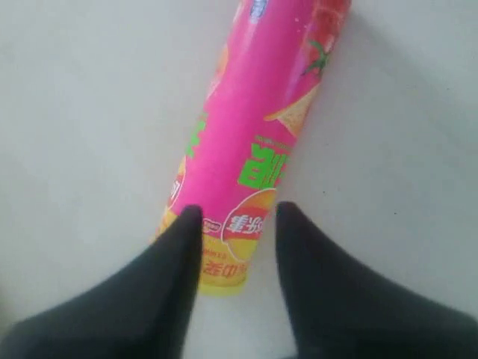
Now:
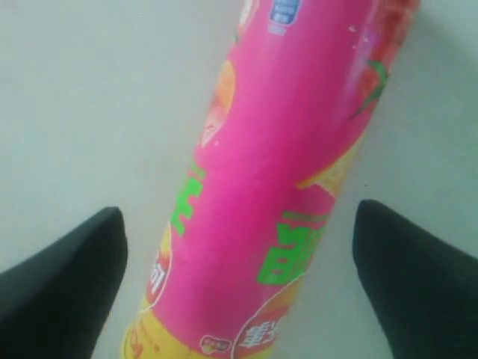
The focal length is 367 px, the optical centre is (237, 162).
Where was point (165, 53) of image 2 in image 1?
[188, 53]
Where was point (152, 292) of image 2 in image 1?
[171, 199]
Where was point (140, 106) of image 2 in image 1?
[169, 90]
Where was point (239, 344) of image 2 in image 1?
[226, 227]
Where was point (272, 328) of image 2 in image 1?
[250, 223]
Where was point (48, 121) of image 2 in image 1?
[104, 102]
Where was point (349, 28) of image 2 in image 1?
[295, 18]
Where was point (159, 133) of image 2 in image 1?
[182, 109]
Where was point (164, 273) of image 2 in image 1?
[180, 184]
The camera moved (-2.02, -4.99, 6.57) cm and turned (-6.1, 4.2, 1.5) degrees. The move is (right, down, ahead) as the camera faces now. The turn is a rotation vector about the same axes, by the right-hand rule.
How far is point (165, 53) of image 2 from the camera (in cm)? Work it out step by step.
Same point in image 1: (188, 53)
Lens distortion: small
Corrected for the turn = (188, 53) rotated by (6.1, -4.2, -1.5) degrees = (154, 9)
Disparity in y = 9 - 53 = -44 px
Pixels from centre = 9 - 162 = -153 px
Depth = (focal length · move down - pixels from centre · move ahead) / disparity = (367 · (-4.99) - (-153) · 6.57) / (-44) = (-1831.33 - (-1005.21)) / (-44) = -826.12 / (-44) = 18.8 cm
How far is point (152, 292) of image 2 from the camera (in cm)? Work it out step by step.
Same point in image 1: (171, 199)
Lens distortion: small
Corrected for the turn = (171, 199) rotated by (6.1, -4.2, -1.5) degrees = (144, 162)
Disparity in y = 162 - 292 = -130 px
Pixels from centre = 162 - 162 = 0 px
Depth = (focal length · move down - pixels from centre · move ahead) / disparity = (367 · (-4.99) - 0 · 6.57) / (-130) = (-1831.33 - 0) / (-130) = -1831.33 / (-130) = 14.1 cm
